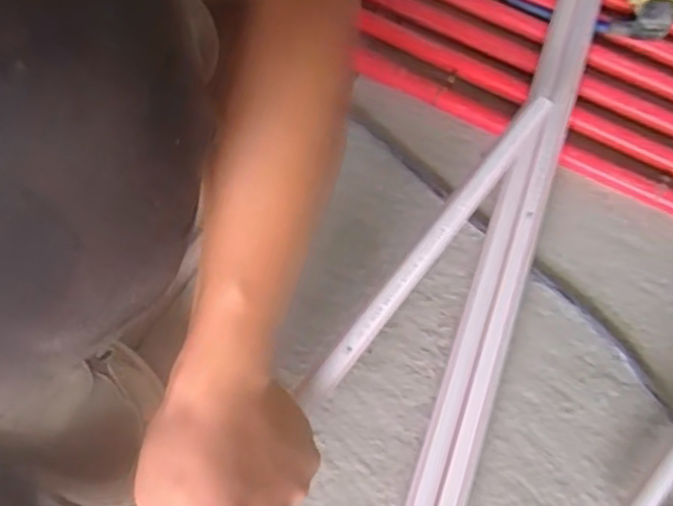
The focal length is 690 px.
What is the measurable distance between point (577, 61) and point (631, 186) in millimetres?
141

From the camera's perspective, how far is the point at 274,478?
1.254ft

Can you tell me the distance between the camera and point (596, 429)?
0.511 meters

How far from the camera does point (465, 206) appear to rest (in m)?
0.507

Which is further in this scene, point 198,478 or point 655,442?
point 655,442

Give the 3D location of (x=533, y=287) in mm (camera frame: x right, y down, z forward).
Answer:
(165, 29, 571)

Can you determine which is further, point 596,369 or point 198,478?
point 596,369

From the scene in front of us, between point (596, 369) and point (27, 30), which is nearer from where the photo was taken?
point (27, 30)

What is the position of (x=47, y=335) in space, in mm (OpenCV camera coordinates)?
(-63, 18, 153)

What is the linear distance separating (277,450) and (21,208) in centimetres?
28.9

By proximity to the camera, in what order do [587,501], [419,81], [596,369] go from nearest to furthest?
[587,501]
[596,369]
[419,81]

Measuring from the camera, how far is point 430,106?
66.5 centimetres

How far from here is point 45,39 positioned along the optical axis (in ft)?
0.400

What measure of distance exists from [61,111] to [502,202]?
0.453 metres

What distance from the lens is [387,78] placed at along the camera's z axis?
674 millimetres

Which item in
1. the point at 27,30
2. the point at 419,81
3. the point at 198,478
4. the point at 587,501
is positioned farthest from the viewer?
the point at 419,81

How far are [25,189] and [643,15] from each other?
2.253ft

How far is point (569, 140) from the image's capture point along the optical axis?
0.636m

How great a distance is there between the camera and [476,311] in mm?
537

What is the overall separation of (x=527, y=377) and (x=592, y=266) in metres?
0.119

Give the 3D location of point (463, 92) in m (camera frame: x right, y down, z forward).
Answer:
(0.120, -0.149, 0.661)

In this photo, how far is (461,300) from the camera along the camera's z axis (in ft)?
1.865

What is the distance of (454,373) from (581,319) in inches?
4.72
